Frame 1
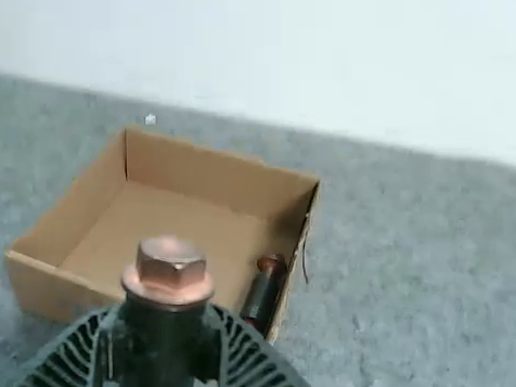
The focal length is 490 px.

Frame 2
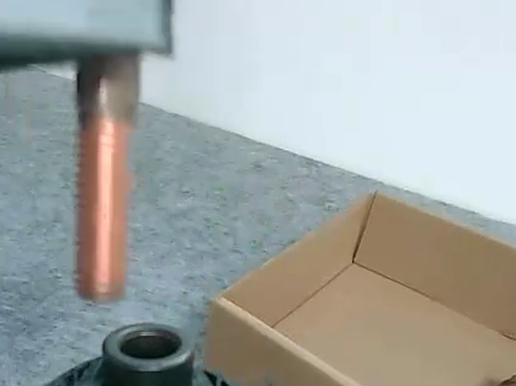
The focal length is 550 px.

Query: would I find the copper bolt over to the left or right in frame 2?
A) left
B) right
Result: A
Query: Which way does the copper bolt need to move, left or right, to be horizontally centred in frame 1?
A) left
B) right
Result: B
